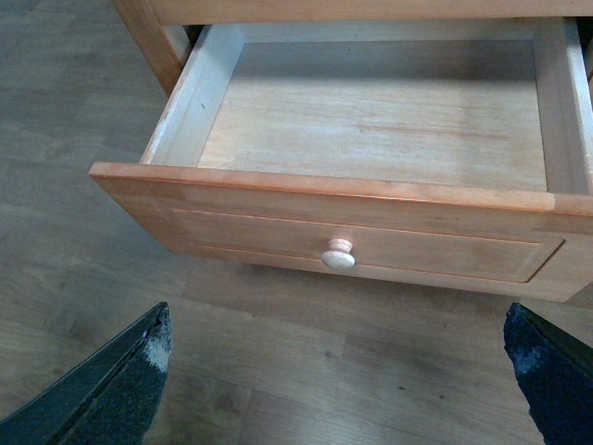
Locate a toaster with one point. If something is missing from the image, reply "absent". absent
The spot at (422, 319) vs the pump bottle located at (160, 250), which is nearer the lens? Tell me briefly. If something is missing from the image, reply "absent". absent
Measure the straight-line distance from the spot at (565, 376) to the spot at (69, 350). Use a full sentence. The distance from the spot at (565, 376) to the spot at (69, 350) is 0.77 m.
